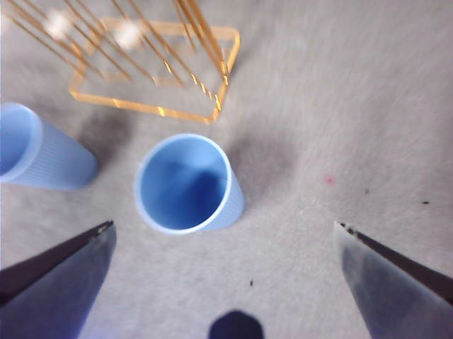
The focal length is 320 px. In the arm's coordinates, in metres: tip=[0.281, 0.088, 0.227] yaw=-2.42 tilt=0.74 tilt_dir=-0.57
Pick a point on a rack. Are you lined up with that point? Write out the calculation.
Rack: pixel (156, 63)
Where the gripper would land if lowered vertically: (282, 266)
Error right in the picture ≈ -0.157 m
Error up in the picture ≈ 0.261 m
Picture right, in the arm's axes = (cos(yaw), sin(yaw)) = (cos(-2.42), sin(-2.42)) = (-0.751, -0.661)
Picture up, in the arm's axes = (-sin(yaw), cos(yaw)) = (0.661, -0.751)
Move = error right × picture right + error up × picture up = -0.157 × (-0.751, -0.661) + 0.261 × (0.661, -0.751) = (0.290, -0.092) m
Goal = tip + move = (0.281, 0.088) + (0.290, -0.092) = (0.571, -0.004) m
Length of the move = √(0.290² + (-0.092)²) = 0.304 m
Lined up (within 0.02 m)? 0.304 ≥ 0.02, so no
